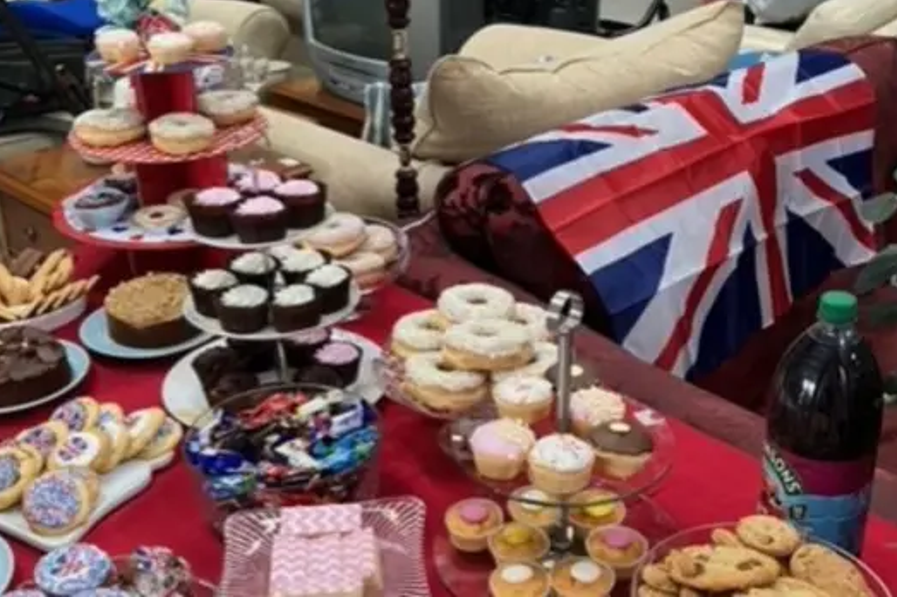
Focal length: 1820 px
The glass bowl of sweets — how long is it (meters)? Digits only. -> 0.23
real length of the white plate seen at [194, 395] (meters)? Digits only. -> 0.29
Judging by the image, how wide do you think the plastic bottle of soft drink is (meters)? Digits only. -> 0.12
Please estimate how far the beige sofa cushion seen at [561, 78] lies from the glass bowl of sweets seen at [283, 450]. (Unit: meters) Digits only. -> 1.14
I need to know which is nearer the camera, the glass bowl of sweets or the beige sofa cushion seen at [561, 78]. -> glass bowl of sweets
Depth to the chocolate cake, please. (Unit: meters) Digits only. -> 2.37
